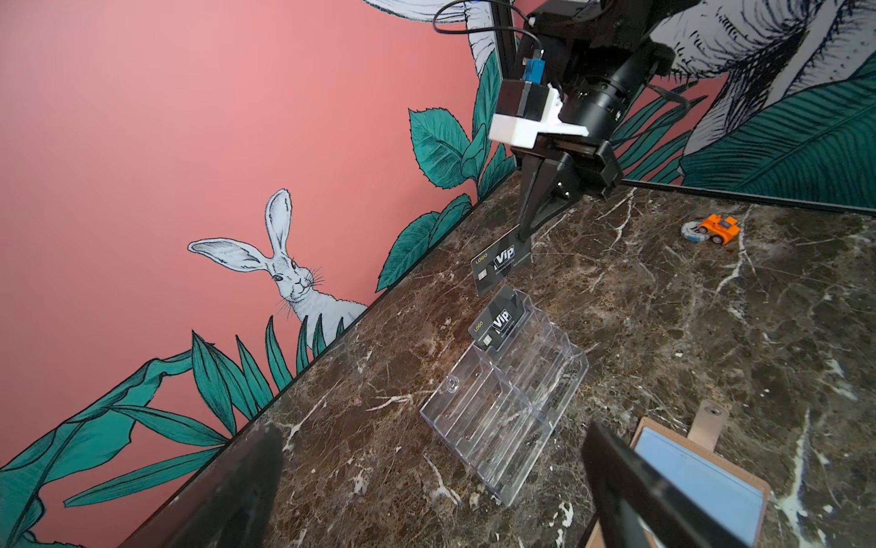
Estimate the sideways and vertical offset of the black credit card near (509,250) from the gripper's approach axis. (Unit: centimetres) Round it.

You'd move 9 centimetres right and 5 centimetres down.

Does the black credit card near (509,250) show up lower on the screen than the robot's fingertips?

No.

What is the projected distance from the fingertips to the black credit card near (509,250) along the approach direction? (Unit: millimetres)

252 millimetres or so.

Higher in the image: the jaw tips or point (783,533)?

The jaw tips are higher in the image.

